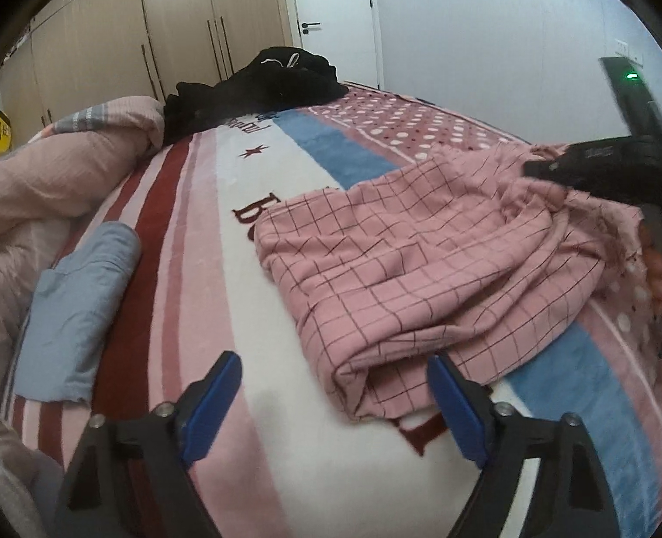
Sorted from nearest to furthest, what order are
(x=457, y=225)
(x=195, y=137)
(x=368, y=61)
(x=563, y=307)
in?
1. (x=563, y=307)
2. (x=457, y=225)
3. (x=195, y=137)
4. (x=368, y=61)

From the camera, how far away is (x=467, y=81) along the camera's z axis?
1395 millimetres

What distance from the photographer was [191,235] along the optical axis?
0.27 metres

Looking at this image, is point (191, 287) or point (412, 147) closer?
point (191, 287)

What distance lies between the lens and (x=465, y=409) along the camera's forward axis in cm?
6.9

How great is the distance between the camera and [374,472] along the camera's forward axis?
0.336 ft

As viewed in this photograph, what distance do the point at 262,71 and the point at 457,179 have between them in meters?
0.65

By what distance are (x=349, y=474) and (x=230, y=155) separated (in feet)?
1.62

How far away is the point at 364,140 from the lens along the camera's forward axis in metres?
0.38

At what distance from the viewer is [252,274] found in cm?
21.0

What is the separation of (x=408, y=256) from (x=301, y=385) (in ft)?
0.33

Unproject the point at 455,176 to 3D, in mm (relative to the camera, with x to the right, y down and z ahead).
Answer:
(109, -82, 208)

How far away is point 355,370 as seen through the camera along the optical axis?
112 millimetres

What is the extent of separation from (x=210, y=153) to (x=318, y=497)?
1.864 ft

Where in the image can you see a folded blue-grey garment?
[75, 310]

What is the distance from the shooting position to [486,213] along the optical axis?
189mm

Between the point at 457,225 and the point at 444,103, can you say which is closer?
the point at 457,225

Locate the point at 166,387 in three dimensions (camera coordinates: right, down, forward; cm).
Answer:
(-11.3, 7.9, 14.5)

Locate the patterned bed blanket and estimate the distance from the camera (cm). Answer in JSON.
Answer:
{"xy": [292, 458], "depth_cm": 11.2}

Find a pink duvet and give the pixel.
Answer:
(44, 179)
